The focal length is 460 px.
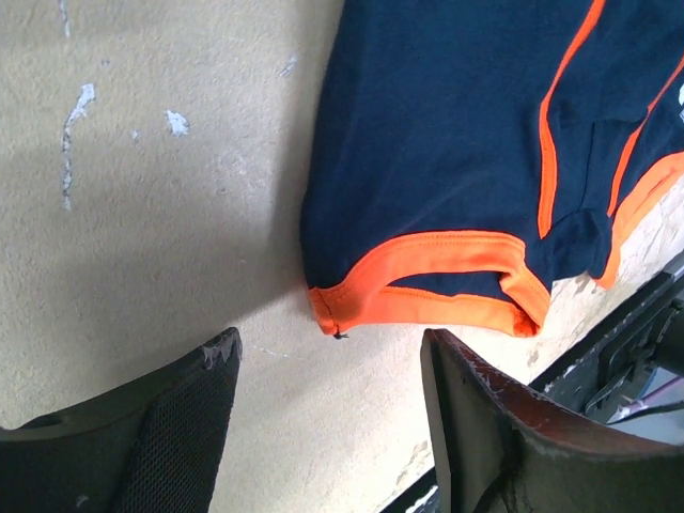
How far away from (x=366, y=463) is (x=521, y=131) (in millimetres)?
176

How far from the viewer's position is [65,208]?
0.116 m

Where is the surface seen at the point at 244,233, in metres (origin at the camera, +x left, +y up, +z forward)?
(0.031, 0.007, 0.147)

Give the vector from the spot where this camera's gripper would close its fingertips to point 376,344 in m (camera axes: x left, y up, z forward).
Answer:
(-0.016, -0.013, 0.055)

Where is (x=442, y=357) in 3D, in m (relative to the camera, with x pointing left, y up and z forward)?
(-0.028, -0.028, 0.124)

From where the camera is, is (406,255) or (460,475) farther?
(406,255)

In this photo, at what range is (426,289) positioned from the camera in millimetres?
199

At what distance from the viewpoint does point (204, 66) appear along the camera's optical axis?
0.123m

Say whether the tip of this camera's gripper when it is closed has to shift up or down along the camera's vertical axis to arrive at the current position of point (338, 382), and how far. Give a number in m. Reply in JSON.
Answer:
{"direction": "down", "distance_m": 0.027}

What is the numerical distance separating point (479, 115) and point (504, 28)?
3.2cm

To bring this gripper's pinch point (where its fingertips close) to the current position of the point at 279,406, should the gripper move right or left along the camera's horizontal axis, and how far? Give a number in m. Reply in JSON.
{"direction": "left", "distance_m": 0.024}

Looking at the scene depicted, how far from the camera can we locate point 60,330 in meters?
0.125

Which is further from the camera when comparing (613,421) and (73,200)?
(613,421)

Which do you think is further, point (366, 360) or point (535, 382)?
point (535, 382)

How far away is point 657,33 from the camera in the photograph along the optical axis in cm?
22.4

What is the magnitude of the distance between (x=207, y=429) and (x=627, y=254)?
34.5 centimetres

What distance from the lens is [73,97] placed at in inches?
4.29

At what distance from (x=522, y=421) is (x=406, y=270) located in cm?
10.9

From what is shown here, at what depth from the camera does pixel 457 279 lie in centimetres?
21.0

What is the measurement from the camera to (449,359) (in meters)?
0.119

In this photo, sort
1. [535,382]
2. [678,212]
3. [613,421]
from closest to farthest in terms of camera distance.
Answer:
[535,382] → [678,212] → [613,421]

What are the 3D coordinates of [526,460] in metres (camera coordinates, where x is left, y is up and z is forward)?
(-0.026, -0.029, 0.063)

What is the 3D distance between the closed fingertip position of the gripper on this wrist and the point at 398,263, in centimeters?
4.3

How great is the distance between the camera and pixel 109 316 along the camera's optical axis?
0.430 feet

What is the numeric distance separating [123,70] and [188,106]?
0.017m

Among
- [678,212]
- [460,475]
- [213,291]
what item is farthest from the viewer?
[678,212]

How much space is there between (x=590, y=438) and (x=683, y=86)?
322 millimetres
